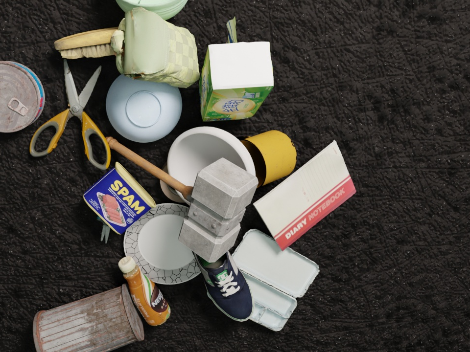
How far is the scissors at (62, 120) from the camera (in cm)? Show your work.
Opposite edges: (100, 66), (100, 169)
Physical size across the line of sight ≈ 20.0 cm
Size in the image = 169 − 66 = 103 px
Focal length ≈ 450 px
Distance = focal length × physical size ÷ size in the image = 450 × 20.0 ÷ 103 = 87.4 cm
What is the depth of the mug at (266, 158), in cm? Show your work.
Opposite edges: (263, 132), (280, 178)
Physical size across the line of sight ≈ 9.7 cm
Size in the image = √((280 − 263)² + (178 − 132)²) = 49 px
Distance = focal length × physical size ÷ size in the image = 450 × 9.7 ÷ 49 = 89.1 cm
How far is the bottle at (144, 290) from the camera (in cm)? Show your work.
Opposite edges: (121, 258), (164, 322)
Physical size across the line of sight ≈ 16.3 cm
Size in the image = √((164 − 121)² + (322 − 258)²) = 77 px
Distance = focal length × physical size ÷ size in the image = 450 × 16.3 ÷ 77 = 95.3 cm
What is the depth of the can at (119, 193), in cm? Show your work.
Opposite edges: (100, 179), (138, 219)
Physical size across the line of sight ≈ 11.0 cm
Size in the image = √((138 − 100)² + (219 − 179)²) = 55 px
Distance = focal length × physical size ÷ size in the image = 450 × 11.0 ÷ 55 = 90.0 cm
